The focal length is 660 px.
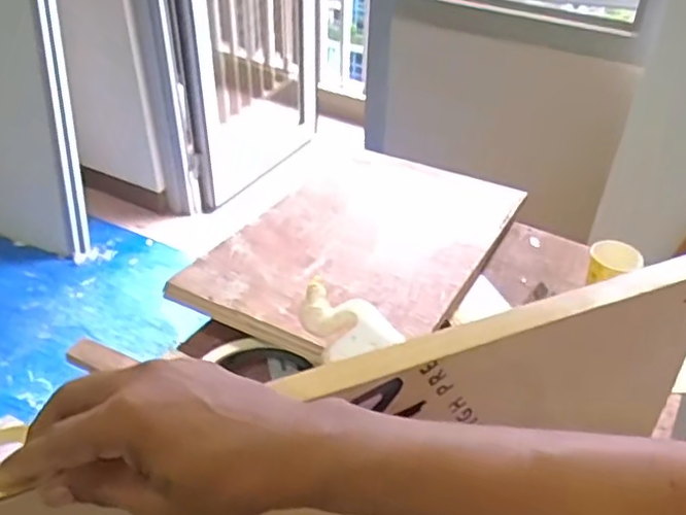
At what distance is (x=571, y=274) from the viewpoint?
3.510 ft

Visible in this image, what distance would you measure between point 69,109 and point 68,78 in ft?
0.310

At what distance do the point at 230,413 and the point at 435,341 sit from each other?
0.158 meters

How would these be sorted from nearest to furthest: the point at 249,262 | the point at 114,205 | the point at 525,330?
the point at 525,330
the point at 249,262
the point at 114,205

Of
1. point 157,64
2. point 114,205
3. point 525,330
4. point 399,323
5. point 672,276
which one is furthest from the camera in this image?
point 114,205

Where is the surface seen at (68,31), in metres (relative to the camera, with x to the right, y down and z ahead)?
(-0.832, -0.685, 1.990)

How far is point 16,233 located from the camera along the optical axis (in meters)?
2.319

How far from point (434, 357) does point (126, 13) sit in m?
2.023

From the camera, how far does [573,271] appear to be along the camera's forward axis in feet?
3.527

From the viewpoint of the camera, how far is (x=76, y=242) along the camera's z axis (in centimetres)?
224.3

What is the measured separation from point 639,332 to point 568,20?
1.150 metres

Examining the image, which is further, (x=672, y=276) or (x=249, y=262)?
(x=249, y=262)

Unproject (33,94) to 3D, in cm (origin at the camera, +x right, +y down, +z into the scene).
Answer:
(-94.8, -50.0, 201.1)

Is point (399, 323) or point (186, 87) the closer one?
point (399, 323)

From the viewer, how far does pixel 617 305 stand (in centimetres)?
45.8

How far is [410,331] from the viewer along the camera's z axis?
34.54 inches

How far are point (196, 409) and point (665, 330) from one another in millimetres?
368

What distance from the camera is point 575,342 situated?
0.458 m

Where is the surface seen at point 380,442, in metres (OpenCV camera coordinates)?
(0.019, 0.091, 0.324)

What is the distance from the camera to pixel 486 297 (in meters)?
1.005

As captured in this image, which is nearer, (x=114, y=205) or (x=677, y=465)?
(x=677, y=465)

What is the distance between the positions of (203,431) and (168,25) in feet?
6.944

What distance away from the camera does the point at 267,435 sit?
31.0cm
